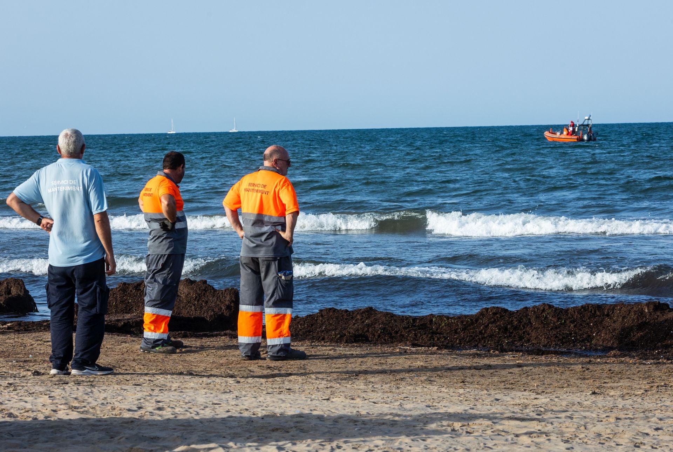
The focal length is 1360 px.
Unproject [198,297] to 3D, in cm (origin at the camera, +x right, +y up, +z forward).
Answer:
(-166, -86, 1639)

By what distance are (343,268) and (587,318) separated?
9058 millimetres

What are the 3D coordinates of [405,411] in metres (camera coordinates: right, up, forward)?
(0.41, -1.12, 8.22)

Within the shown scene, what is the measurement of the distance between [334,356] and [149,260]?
1.88m

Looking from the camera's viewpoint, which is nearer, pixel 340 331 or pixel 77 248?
pixel 77 248

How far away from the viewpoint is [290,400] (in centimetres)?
879

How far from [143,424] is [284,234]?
13.4 ft

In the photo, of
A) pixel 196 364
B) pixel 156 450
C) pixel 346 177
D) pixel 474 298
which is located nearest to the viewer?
pixel 156 450

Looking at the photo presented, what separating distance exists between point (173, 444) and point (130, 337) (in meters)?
7.29

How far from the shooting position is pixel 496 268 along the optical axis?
23.1m

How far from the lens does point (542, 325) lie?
46.9 feet

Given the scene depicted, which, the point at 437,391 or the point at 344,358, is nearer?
the point at 437,391

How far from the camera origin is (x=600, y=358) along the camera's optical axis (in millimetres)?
12539

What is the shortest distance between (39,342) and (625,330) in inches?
228

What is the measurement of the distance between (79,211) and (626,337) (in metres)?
6.41

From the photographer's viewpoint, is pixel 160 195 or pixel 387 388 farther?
pixel 160 195

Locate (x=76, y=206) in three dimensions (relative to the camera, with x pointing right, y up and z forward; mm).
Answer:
(-1803, 136, 9453)

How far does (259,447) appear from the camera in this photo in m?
6.79

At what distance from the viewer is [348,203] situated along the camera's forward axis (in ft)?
146

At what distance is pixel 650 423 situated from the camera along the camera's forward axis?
7.90 metres

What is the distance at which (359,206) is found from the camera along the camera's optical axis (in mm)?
42937

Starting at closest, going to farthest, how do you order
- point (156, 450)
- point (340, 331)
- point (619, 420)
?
1. point (156, 450)
2. point (619, 420)
3. point (340, 331)

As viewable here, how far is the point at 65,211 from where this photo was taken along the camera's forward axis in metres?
9.47
